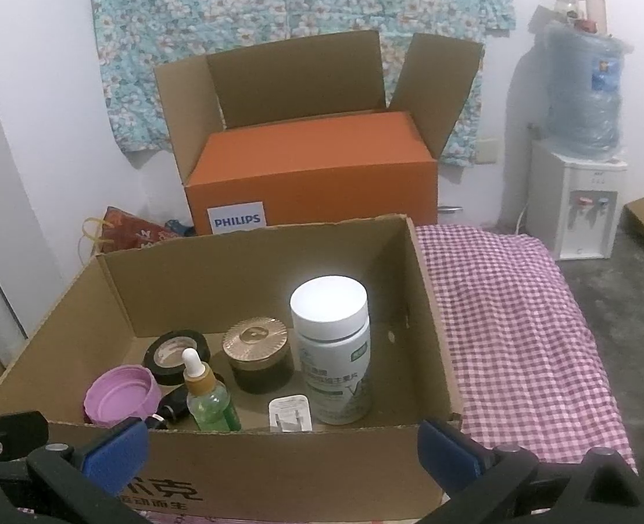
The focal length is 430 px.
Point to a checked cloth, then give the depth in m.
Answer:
(520, 316), 0.393 m

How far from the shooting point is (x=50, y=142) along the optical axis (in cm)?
97.7

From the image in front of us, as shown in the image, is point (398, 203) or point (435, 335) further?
point (398, 203)

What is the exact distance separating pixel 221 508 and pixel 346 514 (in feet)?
0.27

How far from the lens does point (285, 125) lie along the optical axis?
82.0cm

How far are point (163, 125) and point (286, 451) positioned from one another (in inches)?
54.96

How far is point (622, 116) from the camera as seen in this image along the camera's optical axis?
123.5 centimetres

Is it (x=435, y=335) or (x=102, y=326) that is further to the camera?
(x=102, y=326)

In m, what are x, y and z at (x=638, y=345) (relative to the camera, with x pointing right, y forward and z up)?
(0.870, 0.946, -0.189)

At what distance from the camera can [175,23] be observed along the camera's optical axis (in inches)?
45.86

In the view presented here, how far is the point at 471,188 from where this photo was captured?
144.3 centimetres

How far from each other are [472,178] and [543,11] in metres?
0.65

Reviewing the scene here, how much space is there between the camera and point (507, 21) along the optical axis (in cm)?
113.2

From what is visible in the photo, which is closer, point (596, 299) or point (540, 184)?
point (596, 299)

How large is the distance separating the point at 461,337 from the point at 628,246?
4.511 ft

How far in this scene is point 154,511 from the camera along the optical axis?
0.26m

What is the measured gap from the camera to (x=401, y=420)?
1.023ft

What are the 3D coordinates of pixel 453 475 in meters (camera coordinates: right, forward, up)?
(0.033, 0.094, -0.051)
